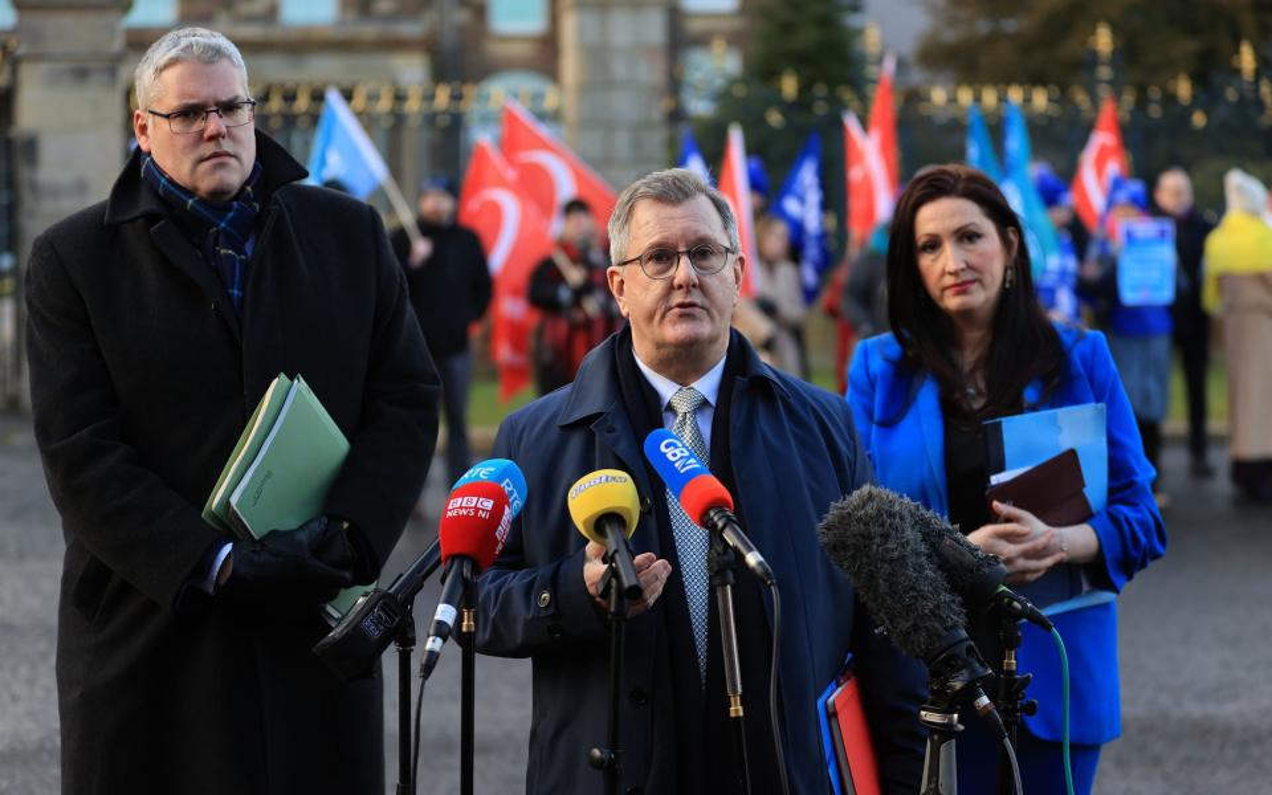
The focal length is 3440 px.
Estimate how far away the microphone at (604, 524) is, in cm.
537.3
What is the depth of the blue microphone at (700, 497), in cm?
535.5
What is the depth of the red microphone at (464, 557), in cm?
529.0
